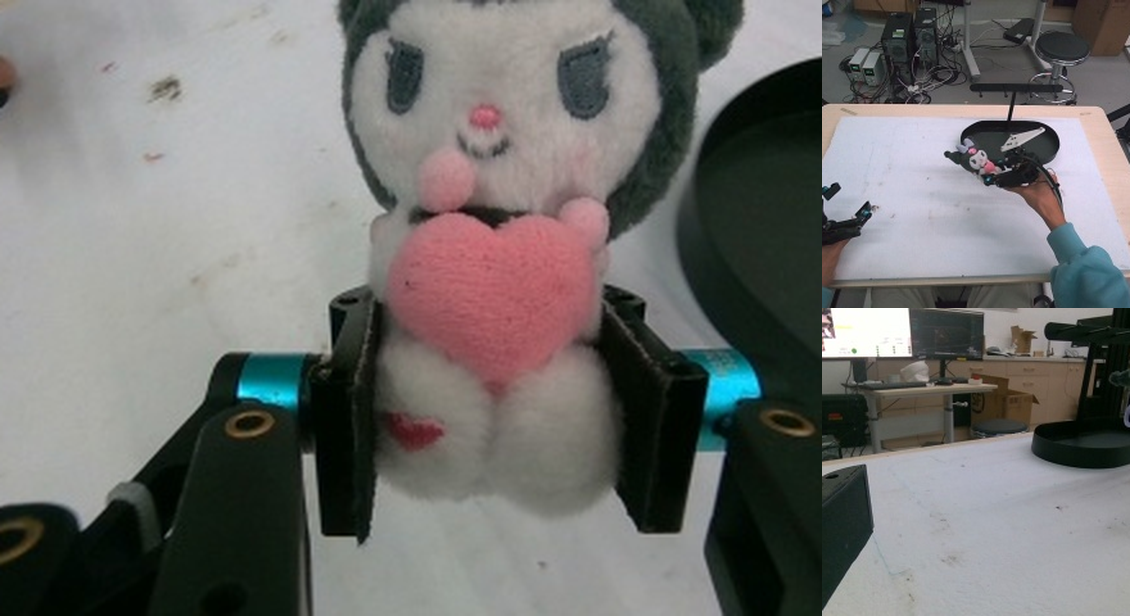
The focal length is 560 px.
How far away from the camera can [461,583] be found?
17.4 cm

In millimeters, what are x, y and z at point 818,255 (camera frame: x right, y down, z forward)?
(158, -20, 212)

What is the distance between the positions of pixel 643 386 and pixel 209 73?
0.324 meters

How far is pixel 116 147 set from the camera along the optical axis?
11.95 inches

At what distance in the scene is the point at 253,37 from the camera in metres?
0.337

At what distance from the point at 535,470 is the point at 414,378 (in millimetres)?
22

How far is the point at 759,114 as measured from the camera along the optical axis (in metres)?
0.238

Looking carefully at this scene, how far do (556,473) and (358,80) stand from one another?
69 millimetres

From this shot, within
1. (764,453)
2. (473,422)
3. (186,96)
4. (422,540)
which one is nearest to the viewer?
(764,453)

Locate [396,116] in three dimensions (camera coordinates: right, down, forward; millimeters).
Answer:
(-2, -30, 88)

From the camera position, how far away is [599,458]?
81 mm

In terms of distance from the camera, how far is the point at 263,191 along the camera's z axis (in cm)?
27.1

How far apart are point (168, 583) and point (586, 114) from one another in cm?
7.8

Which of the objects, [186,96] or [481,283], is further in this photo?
[186,96]

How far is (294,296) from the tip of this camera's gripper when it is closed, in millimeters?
139

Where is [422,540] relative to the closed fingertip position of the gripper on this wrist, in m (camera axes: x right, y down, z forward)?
(-0.007, 0.069, 0.070)

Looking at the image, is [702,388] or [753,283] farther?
[753,283]

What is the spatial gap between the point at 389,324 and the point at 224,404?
27 millimetres

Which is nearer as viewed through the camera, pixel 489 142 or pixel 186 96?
pixel 489 142

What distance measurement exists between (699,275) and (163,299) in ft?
0.719

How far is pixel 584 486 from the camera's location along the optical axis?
0.269 ft

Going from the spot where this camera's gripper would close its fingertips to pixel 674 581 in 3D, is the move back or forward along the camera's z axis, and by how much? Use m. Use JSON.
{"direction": "forward", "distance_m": 0.054}

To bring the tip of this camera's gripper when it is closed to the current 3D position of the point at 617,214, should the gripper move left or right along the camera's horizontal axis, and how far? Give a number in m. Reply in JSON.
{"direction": "right", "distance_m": 0.023}

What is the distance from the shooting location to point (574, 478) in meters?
0.081

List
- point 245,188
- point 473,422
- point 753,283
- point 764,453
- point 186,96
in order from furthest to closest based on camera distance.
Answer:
1. point 186,96
2. point 245,188
3. point 753,283
4. point 473,422
5. point 764,453

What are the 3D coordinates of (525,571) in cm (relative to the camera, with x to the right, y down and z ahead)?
(3.6, 8.2, 17.3)

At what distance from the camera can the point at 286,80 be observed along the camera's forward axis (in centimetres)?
31.2
